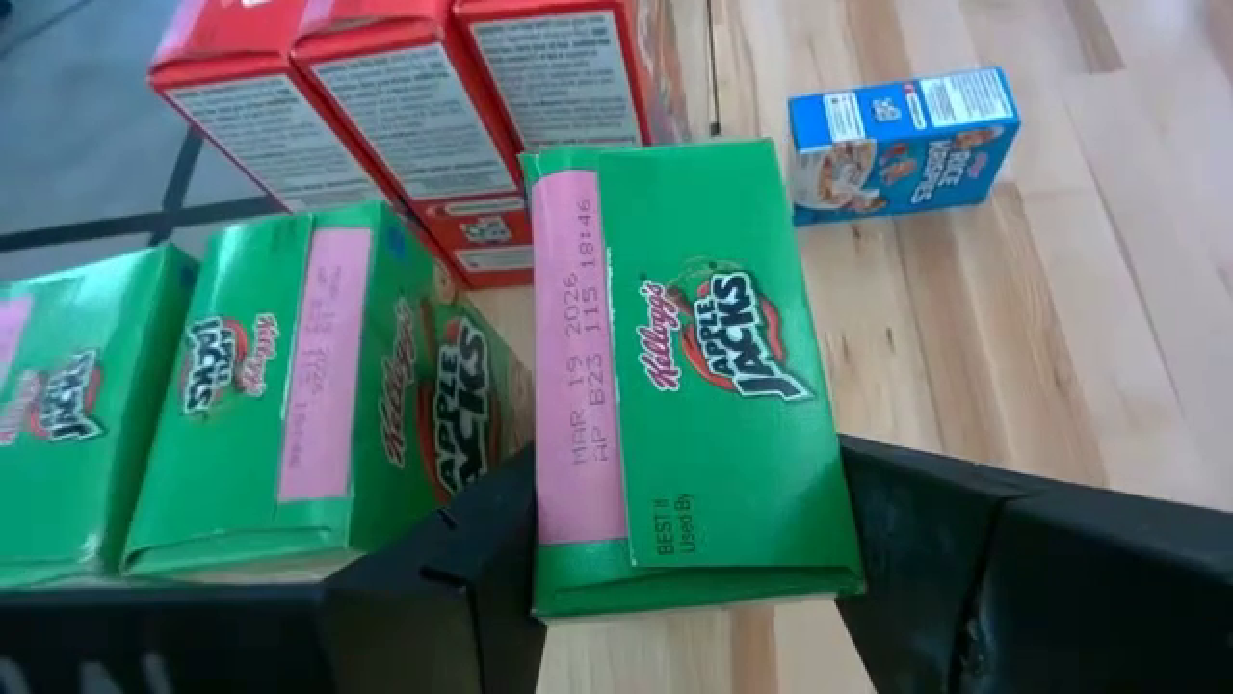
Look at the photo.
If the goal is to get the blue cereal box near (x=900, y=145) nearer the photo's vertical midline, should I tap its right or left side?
right
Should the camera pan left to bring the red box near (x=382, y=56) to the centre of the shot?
yes
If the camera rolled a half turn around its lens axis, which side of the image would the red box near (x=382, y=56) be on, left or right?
right
